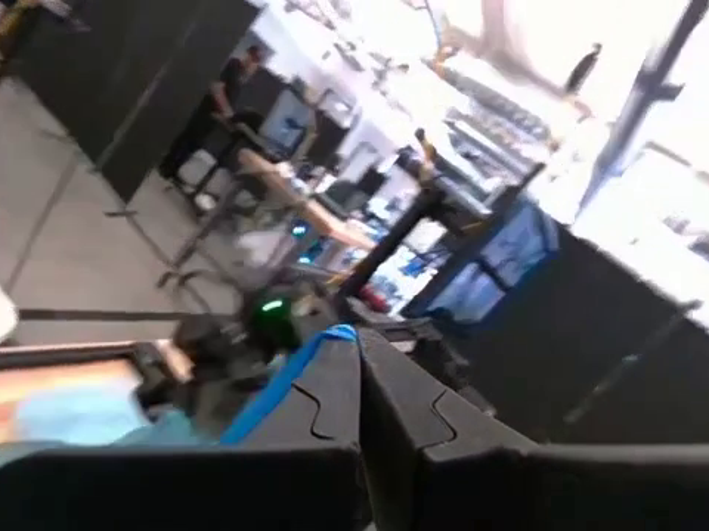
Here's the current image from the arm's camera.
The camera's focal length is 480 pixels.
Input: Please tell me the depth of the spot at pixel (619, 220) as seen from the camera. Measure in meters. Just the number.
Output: 3.19
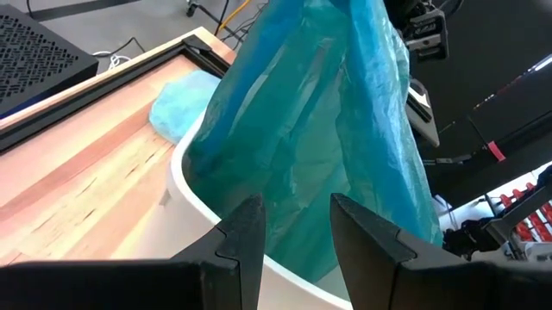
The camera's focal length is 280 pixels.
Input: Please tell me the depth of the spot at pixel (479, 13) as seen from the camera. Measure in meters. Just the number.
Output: 1.90
